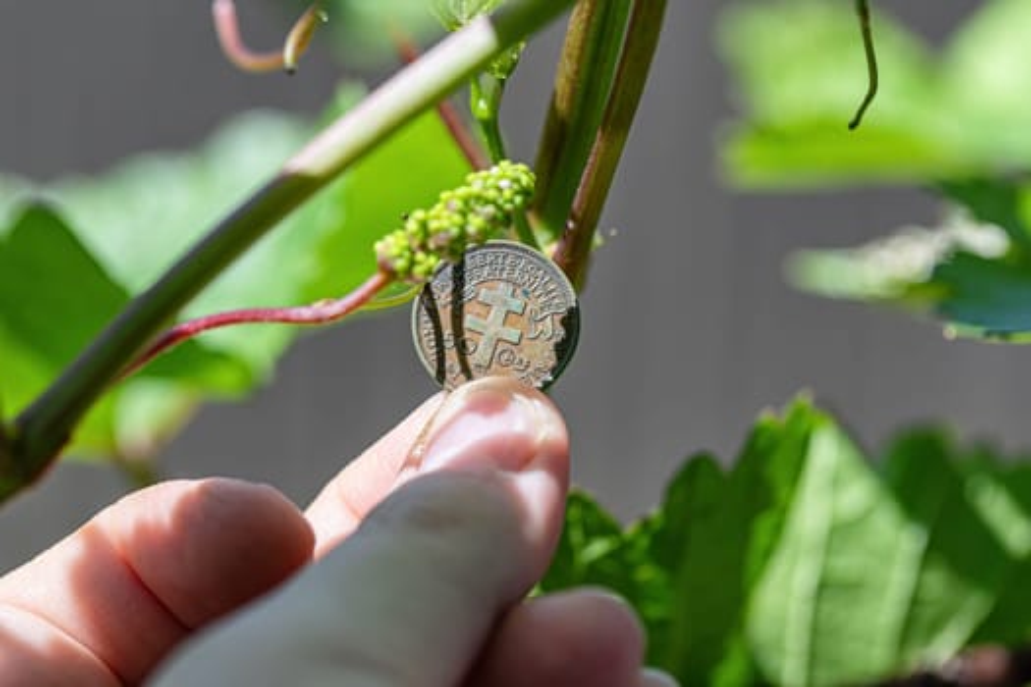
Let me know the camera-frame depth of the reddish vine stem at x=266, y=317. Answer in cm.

Approx. 28.9 centimetres

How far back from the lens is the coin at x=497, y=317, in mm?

Approx. 303 millimetres

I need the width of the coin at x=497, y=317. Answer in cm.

Approx. 2.0 centimetres

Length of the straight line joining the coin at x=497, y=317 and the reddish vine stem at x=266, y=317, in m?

Approx. 0.031 metres

